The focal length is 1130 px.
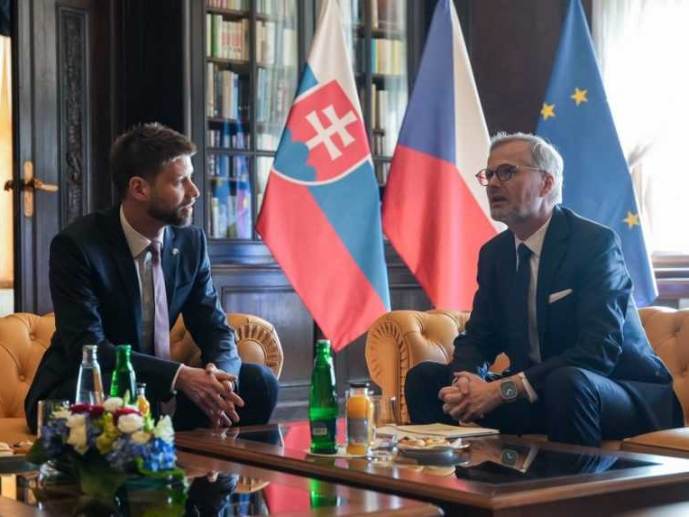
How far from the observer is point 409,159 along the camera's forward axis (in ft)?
15.0

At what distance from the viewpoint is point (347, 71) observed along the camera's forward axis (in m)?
4.60

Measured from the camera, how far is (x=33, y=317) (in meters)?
3.55

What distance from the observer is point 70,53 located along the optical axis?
494 cm

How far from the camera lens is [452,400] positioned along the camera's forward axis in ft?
9.51

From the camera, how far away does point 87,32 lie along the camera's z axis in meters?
5.01

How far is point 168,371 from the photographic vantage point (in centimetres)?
297

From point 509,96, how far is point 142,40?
6.17 feet

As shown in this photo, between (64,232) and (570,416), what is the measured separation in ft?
4.83

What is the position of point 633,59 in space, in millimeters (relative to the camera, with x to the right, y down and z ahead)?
(1451, -1001, 5688)

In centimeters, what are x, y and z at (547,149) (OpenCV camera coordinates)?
(58, -31, 325)

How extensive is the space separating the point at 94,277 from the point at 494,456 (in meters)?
1.36

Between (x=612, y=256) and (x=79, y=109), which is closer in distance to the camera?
(x=612, y=256)

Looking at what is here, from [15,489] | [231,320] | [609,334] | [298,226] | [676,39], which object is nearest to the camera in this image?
[15,489]

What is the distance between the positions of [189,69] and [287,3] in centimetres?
61

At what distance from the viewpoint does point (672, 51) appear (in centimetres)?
564

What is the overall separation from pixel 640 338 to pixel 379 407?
115 cm

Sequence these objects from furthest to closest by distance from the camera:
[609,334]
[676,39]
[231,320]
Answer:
[676,39] → [231,320] → [609,334]

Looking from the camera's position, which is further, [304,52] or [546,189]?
[304,52]

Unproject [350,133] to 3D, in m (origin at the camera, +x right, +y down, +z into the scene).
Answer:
(0.02, -0.51, 4.54)

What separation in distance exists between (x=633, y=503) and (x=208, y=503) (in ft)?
2.55

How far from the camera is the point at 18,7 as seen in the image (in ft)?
15.0

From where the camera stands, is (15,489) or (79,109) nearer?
(15,489)
